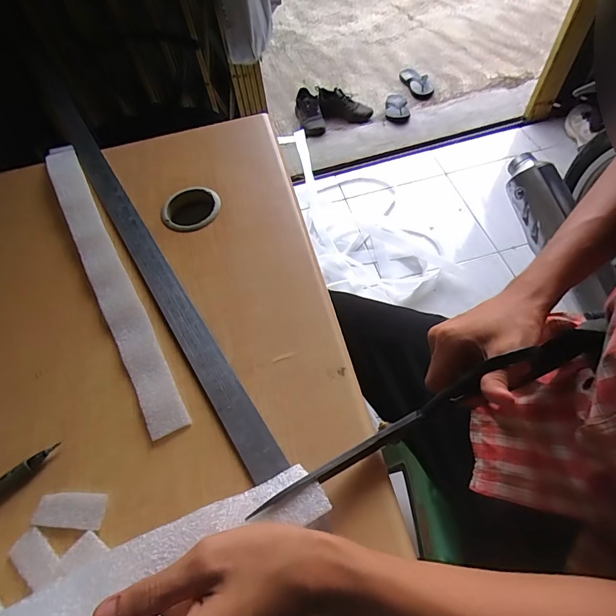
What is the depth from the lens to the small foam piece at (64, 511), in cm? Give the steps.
Edge pixels: (36, 509), (105, 513)
Real span across the view ≈ 5.3 cm
Apparent span = √((105 - 36)² + (513 - 509)²) = 69 px
Focal length ≈ 390 px
Distance = focal length · real span / apparent span = 390 · 5.3 / 69 = 30.0 cm
